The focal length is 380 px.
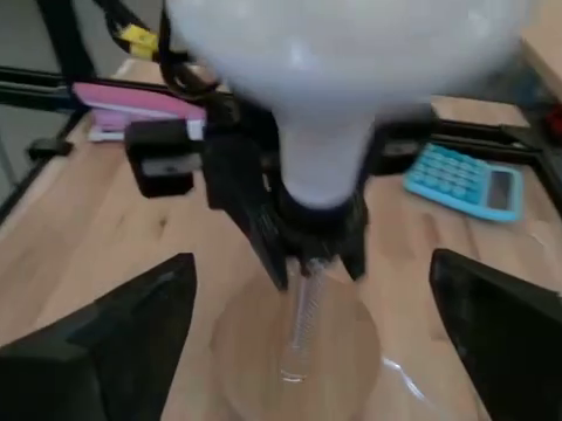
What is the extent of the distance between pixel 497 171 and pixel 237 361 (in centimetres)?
46.2

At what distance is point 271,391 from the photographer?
1.116 feet

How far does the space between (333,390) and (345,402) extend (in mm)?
15

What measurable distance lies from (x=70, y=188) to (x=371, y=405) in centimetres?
44.4

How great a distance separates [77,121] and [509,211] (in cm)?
65.0

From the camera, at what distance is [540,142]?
61.9 cm

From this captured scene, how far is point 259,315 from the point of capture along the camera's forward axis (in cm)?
38.0

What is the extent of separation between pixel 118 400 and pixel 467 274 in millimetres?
75

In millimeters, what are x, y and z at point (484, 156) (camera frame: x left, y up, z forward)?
(-326, 87, 601)

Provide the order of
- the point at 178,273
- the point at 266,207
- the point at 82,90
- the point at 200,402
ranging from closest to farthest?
1. the point at 178,273
2. the point at 266,207
3. the point at 200,402
4. the point at 82,90

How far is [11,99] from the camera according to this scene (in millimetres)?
614

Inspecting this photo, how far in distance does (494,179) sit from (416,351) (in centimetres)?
30.3

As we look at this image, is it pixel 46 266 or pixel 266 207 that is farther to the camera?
pixel 46 266

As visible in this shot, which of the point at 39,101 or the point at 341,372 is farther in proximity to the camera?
the point at 39,101

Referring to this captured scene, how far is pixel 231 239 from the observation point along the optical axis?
1.516 ft

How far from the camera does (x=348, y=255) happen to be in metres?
0.19

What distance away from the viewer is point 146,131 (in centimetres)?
19.4

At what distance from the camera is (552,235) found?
0.51 meters

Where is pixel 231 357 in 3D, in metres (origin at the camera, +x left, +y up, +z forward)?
(0.047, -0.140, 0.356)

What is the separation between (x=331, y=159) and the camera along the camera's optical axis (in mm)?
144

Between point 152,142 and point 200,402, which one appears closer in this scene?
point 152,142

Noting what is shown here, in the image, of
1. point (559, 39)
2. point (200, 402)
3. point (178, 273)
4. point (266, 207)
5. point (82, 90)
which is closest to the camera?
point (178, 273)

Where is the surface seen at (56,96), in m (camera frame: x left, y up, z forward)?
(0.362, 0.184, 0.602)
